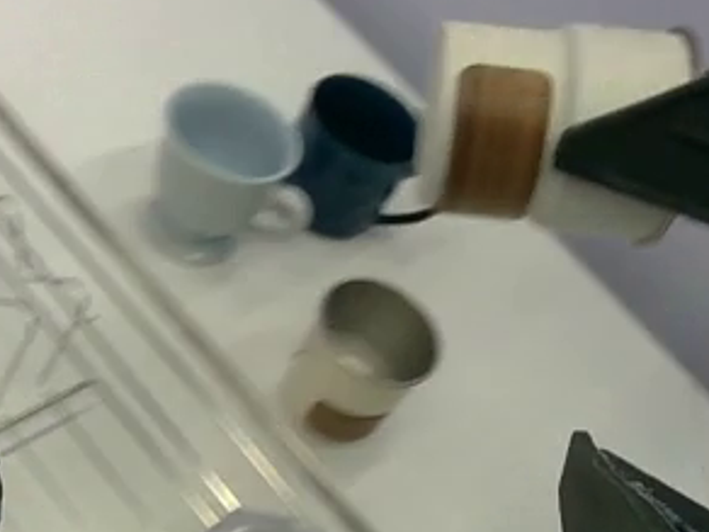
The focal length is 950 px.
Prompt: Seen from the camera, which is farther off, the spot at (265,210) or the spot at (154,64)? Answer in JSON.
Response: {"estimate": "spot at (154,64)"}

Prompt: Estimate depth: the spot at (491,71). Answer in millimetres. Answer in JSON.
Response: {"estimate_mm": 309}

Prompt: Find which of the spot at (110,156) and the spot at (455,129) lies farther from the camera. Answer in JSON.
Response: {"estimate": "spot at (110,156)"}

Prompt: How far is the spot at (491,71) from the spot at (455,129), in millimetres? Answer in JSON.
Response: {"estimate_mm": 22}

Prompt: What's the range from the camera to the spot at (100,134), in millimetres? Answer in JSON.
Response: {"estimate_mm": 677}

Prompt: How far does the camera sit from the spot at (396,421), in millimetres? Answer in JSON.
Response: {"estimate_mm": 622}

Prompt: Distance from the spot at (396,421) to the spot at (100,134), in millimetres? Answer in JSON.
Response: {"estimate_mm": 290}

